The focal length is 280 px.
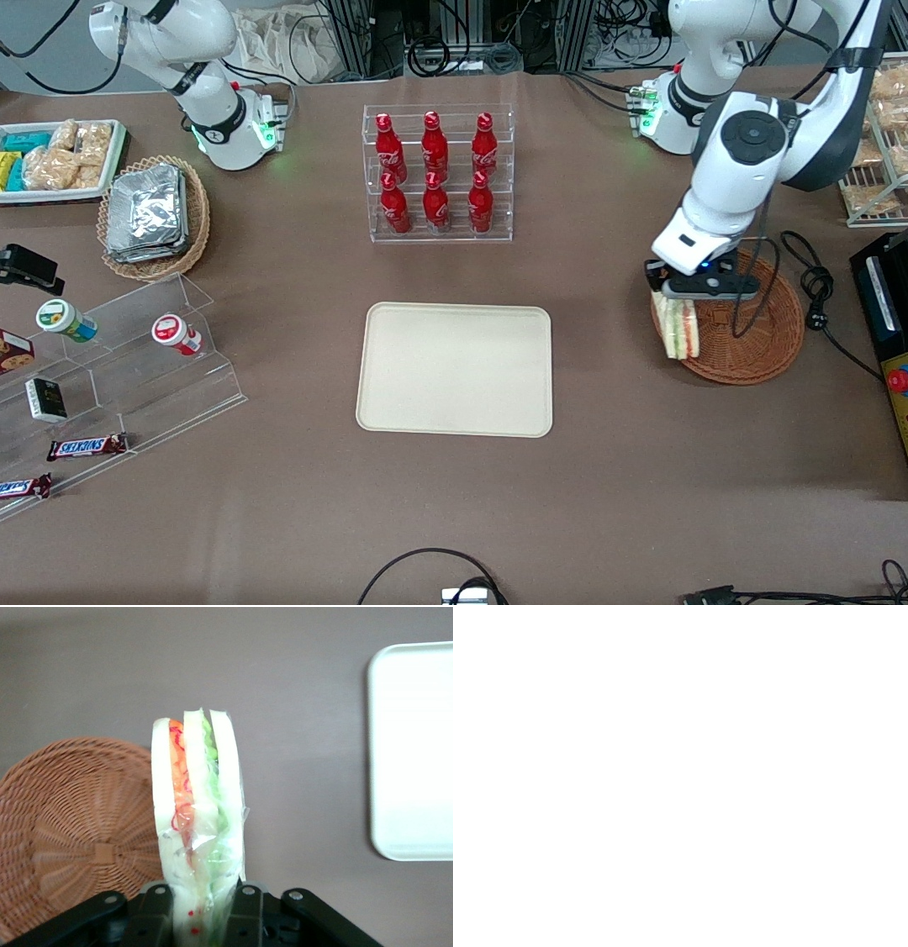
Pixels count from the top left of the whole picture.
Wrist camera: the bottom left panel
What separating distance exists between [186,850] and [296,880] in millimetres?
281

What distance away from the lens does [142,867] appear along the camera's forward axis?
1.160 ft

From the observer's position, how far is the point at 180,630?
0.362m

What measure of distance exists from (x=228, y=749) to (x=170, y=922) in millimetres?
77

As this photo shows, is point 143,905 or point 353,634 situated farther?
point 353,634

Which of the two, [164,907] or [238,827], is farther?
[238,827]

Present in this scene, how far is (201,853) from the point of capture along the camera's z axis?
116 mm

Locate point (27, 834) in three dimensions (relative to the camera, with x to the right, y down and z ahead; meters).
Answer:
(-0.268, 0.072, 0.364)

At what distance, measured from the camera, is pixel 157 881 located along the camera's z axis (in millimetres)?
127

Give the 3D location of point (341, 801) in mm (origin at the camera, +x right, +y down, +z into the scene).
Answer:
(146, 26, 350)

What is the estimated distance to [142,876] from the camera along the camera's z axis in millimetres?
354

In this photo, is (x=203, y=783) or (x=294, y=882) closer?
(x=203, y=783)

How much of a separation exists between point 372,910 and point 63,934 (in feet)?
1.218

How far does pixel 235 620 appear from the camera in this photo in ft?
1.171

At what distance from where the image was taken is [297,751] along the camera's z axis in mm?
354

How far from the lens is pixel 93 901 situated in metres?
0.107

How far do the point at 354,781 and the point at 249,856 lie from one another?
0.546 ft
